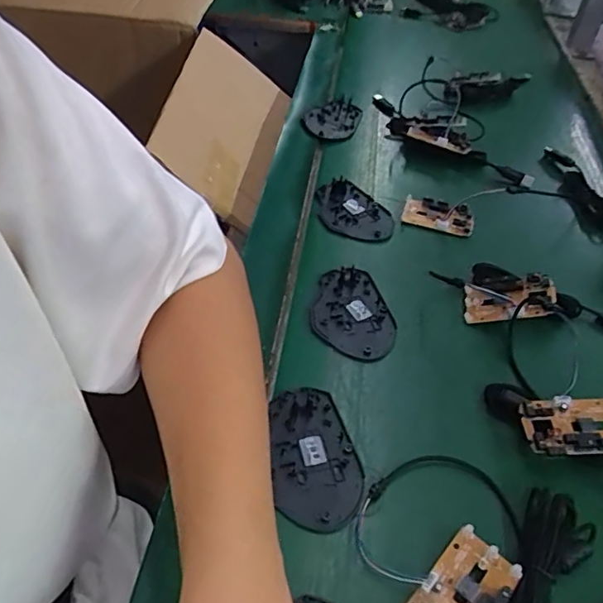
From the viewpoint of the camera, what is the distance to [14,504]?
0.246 meters

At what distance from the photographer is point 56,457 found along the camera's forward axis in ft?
0.930

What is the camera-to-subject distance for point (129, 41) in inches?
33.64

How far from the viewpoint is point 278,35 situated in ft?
3.617

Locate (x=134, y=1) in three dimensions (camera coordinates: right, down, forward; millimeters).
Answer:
(-307, -553, 1009)

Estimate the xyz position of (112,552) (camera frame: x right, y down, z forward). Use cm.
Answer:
(-15.5, 20.6, 45.2)

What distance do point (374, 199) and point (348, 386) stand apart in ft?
0.916

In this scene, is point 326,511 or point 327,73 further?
point 327,73

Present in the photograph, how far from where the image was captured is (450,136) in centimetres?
71.1

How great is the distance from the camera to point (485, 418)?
43.6 cm

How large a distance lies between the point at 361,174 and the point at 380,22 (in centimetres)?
60.7

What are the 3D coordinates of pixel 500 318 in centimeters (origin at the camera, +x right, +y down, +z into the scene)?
(18.6, 1.6, 50.1)

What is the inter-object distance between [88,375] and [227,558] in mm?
127

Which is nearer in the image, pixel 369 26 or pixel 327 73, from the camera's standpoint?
pixel 327 73

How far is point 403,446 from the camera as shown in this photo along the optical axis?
1.350 feet

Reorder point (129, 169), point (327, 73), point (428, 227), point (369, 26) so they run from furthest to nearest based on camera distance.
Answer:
point (369, 26) → point (327, 73) → point (428, 227) → point (129, 169)

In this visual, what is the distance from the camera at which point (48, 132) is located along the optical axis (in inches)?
9.38

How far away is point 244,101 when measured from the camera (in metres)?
0.817

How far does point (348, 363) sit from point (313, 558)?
16.5cm

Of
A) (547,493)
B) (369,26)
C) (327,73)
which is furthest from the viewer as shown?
(369,26)

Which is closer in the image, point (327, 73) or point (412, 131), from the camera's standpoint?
point (412, 131)

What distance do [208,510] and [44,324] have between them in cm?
12.0

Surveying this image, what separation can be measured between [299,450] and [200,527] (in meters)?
0.143
